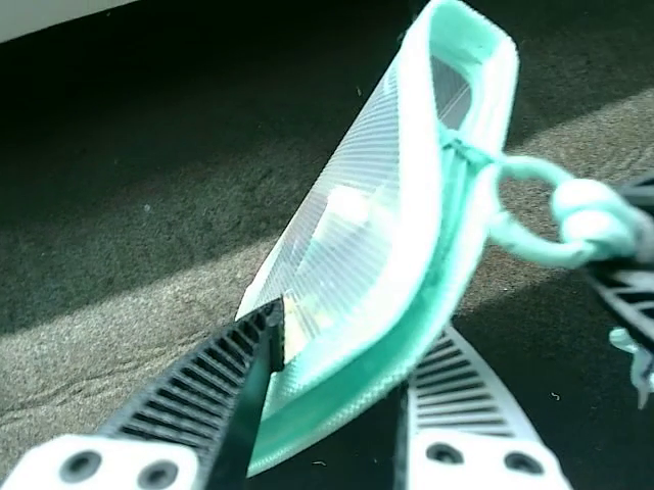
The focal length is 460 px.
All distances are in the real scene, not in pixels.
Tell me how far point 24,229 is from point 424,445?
0.34 m

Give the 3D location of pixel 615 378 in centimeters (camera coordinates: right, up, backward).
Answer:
(18.4, -8.6, -29.6)

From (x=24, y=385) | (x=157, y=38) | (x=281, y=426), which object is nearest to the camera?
(x=281, y=426)

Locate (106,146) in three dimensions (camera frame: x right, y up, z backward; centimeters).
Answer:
(-16.9, 7.5, -35.5)

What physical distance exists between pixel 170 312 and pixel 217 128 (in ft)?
0.49

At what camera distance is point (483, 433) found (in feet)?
0.26

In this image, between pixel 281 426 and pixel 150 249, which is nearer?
pixel 281 426

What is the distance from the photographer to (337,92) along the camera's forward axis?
0.37 metres

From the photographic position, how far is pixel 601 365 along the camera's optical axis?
0.30 meters

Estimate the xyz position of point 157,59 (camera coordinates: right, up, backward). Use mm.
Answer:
(-143, 155, -389)

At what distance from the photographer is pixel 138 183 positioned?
34.2 cm

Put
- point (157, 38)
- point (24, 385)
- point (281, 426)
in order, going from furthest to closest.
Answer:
point (157, 38)
point (24, 385)
point (281, 426)

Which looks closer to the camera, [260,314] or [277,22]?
[260,314]

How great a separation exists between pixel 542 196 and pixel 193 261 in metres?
0.26

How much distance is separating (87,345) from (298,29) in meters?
0.30

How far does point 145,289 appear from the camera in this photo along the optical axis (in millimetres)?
310

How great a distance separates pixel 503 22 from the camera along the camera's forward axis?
39.6cm

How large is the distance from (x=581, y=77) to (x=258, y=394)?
387 millimetres

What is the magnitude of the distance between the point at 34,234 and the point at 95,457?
1.013 feet

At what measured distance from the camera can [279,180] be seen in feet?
1.12

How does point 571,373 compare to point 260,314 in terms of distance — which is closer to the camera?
point 260,314

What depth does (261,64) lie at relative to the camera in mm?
385

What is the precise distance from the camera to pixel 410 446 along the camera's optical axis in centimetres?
7.6
